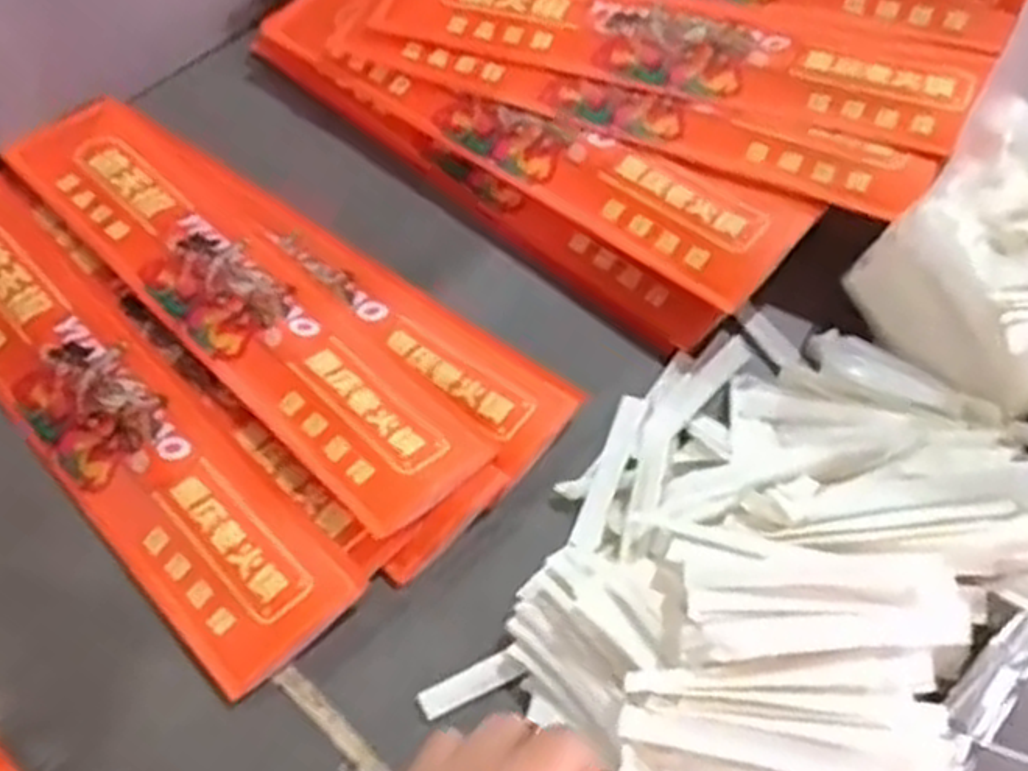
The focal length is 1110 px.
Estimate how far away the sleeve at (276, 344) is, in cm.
57.2
